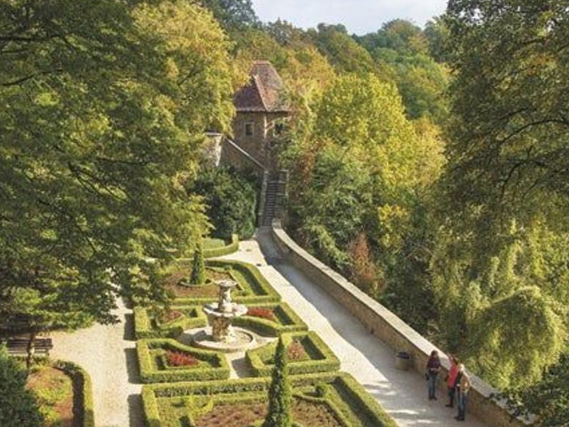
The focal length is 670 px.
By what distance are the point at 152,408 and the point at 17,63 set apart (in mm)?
8817

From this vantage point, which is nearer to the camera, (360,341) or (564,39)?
(564,39)

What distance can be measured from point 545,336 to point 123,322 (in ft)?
40.0

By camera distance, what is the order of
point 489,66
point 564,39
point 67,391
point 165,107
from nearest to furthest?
point 564,39 → point 489,66 → point 67,391 → point 165,107

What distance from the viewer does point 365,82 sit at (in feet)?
122

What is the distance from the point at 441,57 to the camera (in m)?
11.0

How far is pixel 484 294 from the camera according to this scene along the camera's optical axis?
19252 mm

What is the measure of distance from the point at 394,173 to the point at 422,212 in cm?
591

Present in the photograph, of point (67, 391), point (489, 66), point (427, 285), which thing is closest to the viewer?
point (489, 66)

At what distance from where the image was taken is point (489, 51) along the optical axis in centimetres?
986

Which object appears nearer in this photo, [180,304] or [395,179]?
[180,304]

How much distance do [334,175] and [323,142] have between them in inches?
142

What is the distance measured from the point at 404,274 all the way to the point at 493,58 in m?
17.6

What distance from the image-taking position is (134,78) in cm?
915

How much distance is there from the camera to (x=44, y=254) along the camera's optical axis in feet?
32.9

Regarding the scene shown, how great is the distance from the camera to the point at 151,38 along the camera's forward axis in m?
9.03

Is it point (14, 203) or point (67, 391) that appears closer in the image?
point (14, 203)

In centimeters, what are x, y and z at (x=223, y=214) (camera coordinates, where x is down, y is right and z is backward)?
(4, -312, -3398)

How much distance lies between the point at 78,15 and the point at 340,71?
54991 millimetres

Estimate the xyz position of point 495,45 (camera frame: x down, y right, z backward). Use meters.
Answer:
(-2.43, 3.05, -9.76)

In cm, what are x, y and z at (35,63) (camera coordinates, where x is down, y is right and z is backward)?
(-194, -323, -855)

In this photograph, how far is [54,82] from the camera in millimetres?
9011

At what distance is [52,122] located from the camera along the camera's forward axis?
8.88 m
